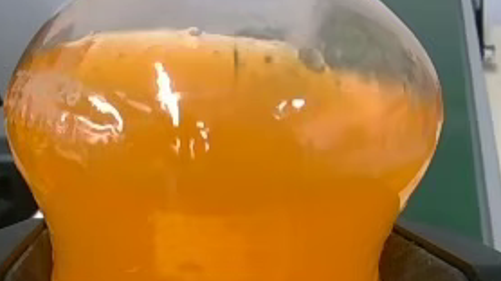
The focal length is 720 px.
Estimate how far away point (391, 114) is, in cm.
9.0
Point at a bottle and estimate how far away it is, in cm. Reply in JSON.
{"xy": [226, 116], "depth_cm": 8.4}
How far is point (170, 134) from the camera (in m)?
0.085
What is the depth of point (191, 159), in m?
0.084
